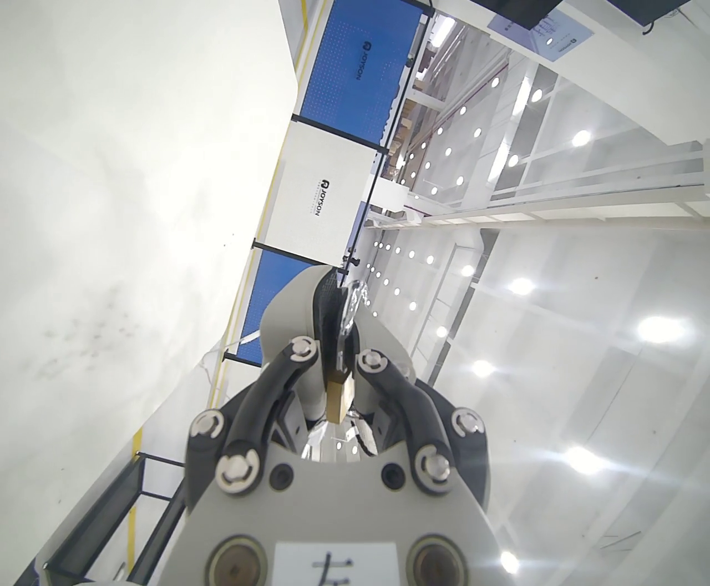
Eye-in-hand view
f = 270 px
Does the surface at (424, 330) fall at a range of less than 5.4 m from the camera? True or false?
False.

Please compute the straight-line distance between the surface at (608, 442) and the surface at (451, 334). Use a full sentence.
The actual distance between the surface at (608, 442) and the surface at (451, 334) is close to 4.33 m.

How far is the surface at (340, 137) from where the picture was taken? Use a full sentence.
The distance from the camera to the surface at (340, 137) is 2.60 m.

